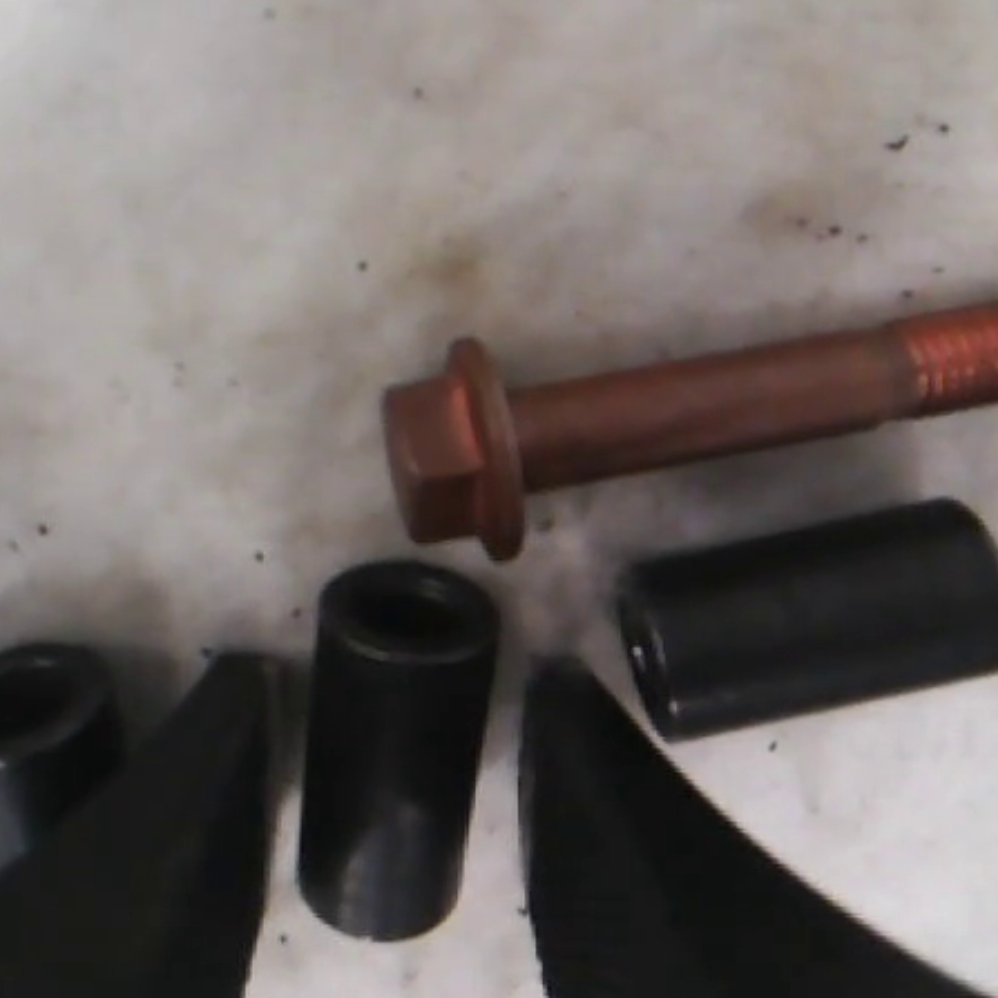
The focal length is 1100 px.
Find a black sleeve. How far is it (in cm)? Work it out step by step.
Pixel: (394, 764)
Edge pixels: (375, 941), (415, 563)
Size in pixels = sqrt((415 - 375)^2 + (941 - 563)^2) = 380 px
Real size: about 3.9 cm
Depth = focal length * real size / size in pixels = 1100 * 3.9 / 380 = 11.3 cm
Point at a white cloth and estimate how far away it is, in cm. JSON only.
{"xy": [224, 173], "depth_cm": 9.6}
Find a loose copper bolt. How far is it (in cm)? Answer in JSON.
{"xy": [715, 400], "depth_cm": 9.7}
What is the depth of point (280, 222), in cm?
9.8
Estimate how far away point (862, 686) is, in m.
0.105
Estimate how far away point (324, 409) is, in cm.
10.6
